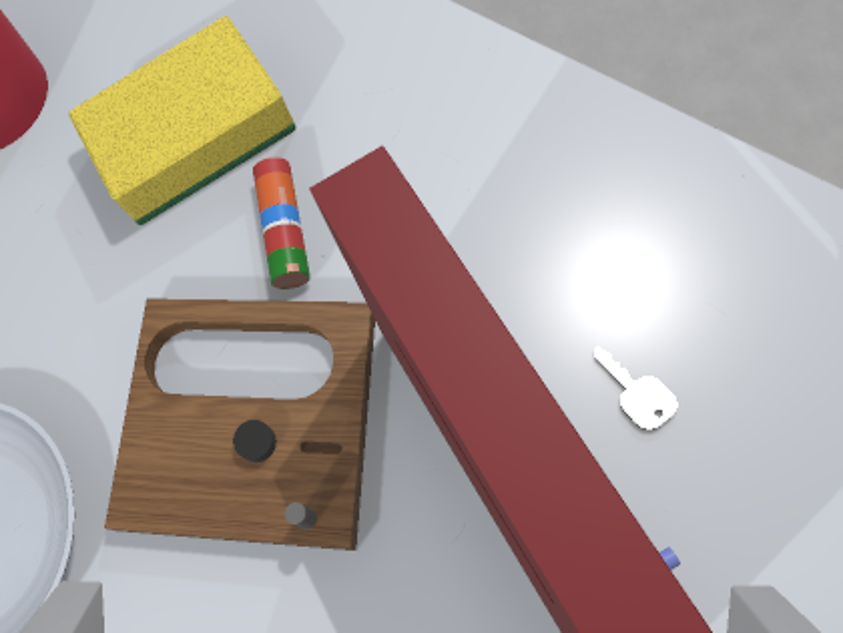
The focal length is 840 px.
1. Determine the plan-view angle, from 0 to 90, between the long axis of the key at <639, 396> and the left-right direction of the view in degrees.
52 deg.
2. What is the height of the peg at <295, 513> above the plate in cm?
2.2 cm.
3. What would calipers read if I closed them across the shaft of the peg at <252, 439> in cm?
1.9 cm.
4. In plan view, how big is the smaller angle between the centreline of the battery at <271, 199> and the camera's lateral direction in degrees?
78 deg.
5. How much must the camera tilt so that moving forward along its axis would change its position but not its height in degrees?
69 deg.
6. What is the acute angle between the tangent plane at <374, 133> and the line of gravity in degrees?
90 deg.
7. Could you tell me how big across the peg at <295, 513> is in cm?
0.9 cm.
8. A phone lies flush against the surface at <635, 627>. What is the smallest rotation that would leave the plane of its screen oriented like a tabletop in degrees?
0 deg.
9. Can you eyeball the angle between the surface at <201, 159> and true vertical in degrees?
1 deg.
